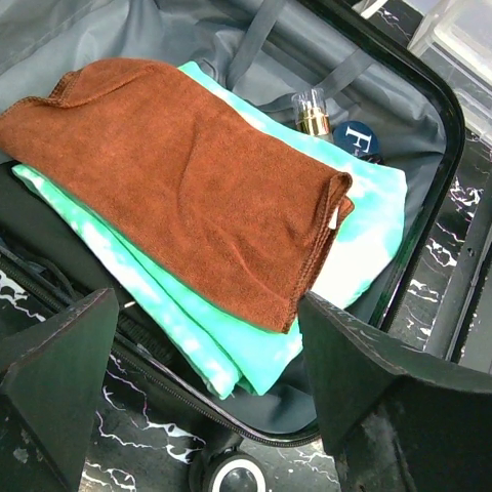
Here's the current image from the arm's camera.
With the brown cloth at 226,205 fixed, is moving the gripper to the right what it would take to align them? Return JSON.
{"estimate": true}
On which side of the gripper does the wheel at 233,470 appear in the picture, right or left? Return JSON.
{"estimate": "right"}
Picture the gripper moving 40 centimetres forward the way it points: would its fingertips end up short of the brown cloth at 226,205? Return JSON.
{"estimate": false}
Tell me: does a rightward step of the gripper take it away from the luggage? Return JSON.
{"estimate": false}
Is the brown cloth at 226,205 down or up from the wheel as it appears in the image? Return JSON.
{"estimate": "up"}
